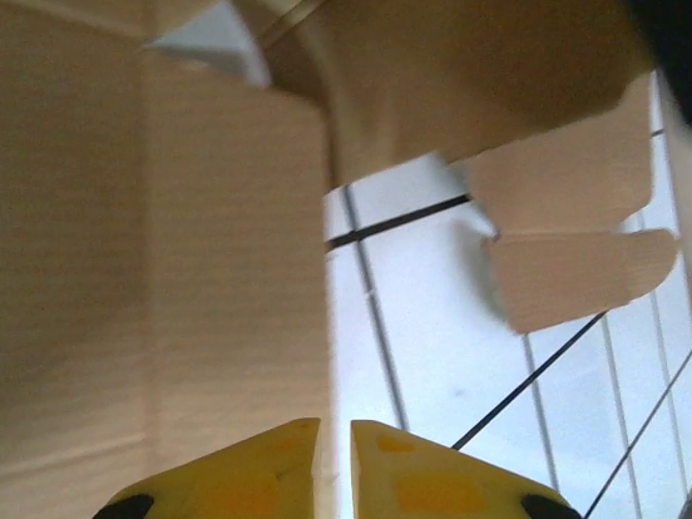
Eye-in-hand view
the spot at (108, 83)-to-spot at (379, 240) depth gap: 64mm
the spot at (139, 183) distance to camera: 129mm
camera proximity the spot at (632, 206) vs the cardboard panel at (79, 272): the cardboard panel at (79, 272)
the spot at (70, 387) or the spot at (287, 186) in front: the spot at (70, 387)
